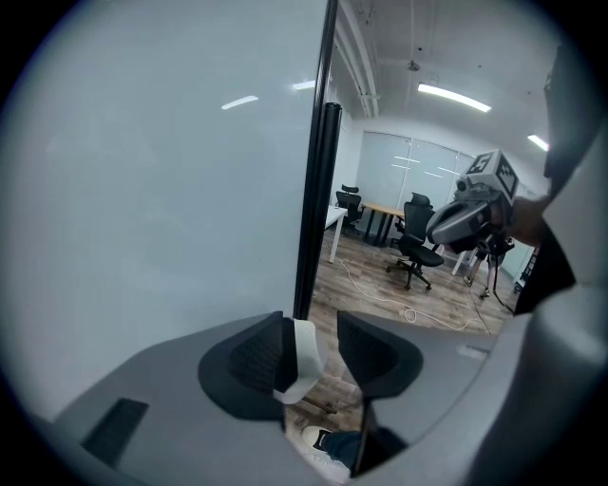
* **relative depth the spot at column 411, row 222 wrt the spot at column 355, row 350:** 1.64 m.
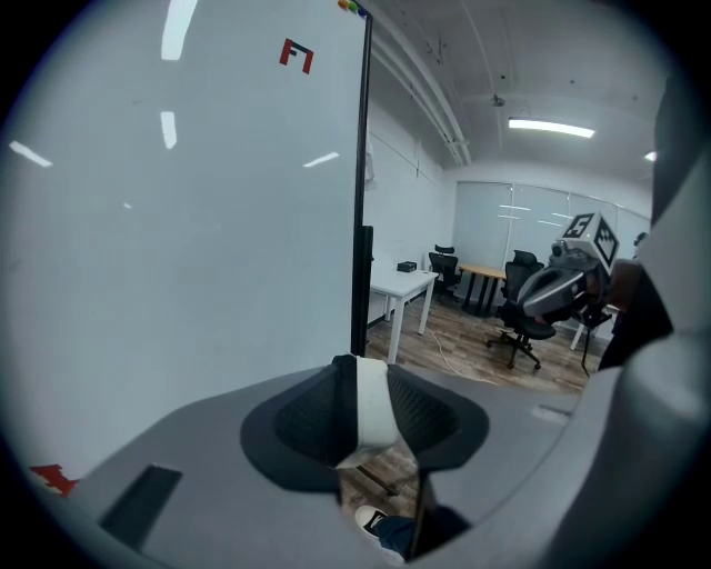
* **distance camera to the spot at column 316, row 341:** 0.26 m.
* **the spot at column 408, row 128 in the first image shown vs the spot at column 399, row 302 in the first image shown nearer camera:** The spot at column 399, row 302 in the first image shown.
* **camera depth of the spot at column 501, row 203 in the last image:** 2.48 m.
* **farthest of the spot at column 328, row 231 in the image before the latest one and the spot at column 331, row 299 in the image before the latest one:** The spot at column 328, row 231 in the image before the latest one.
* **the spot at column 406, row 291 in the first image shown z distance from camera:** 1.60 m.
